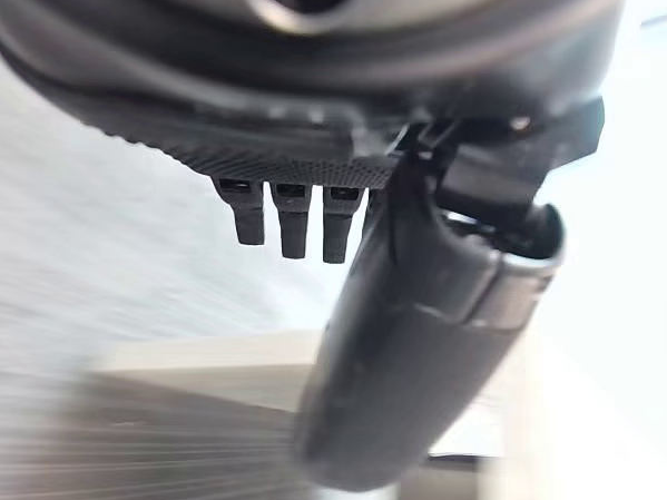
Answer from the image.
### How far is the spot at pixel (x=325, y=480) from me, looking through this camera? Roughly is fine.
9cm or so.

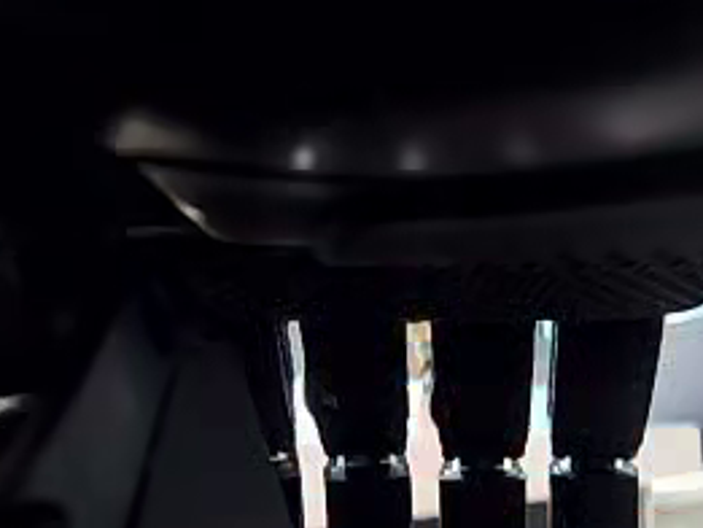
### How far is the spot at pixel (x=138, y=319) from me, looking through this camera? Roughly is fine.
6cm or so.

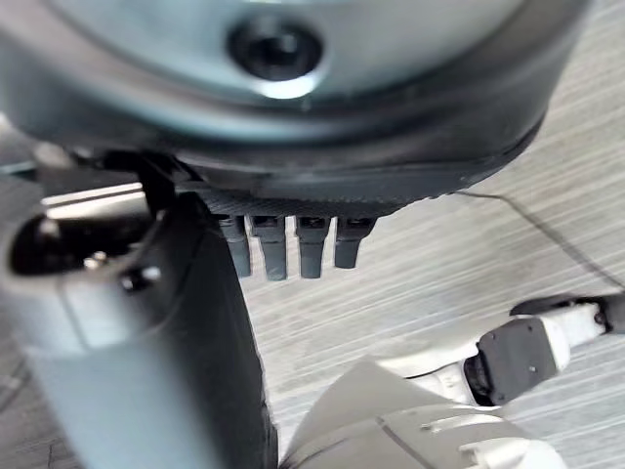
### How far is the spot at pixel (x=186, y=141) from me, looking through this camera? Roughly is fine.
5cm or so.

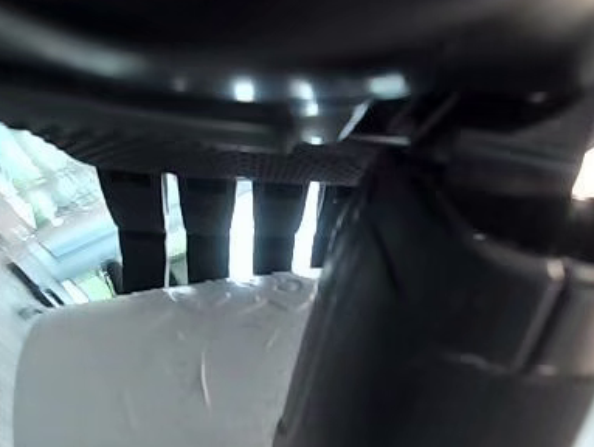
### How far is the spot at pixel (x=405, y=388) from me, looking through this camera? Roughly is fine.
5cm or so.

